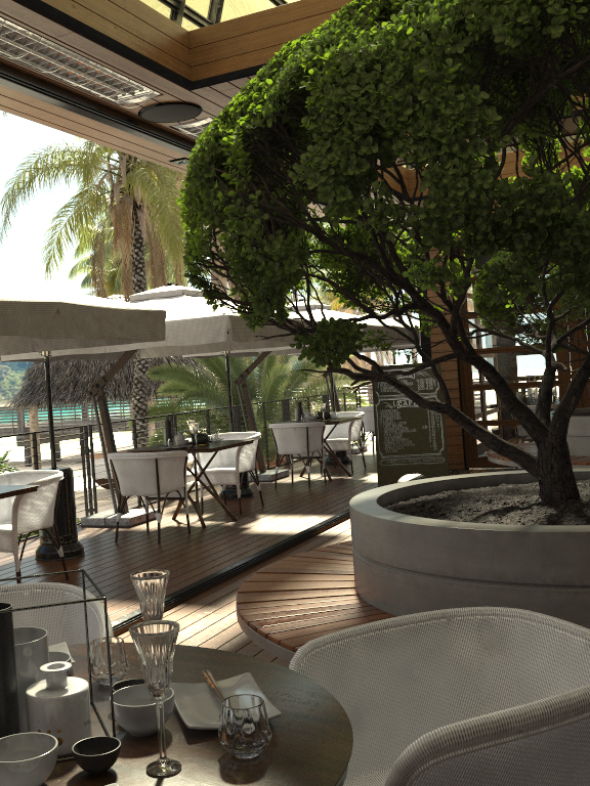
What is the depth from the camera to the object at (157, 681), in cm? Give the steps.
Edges: (153, 621), (156, 777)
Actual span across the line of sight: about 25.0 cm
Apparent span = sqrt((156 - 153)^2 + (777 - 621)^2) = 156 px
Focal length: about 910 px
Depth = focal length * actual span / apparent span = 910 * 25.0 / 156 = 145.8 cm
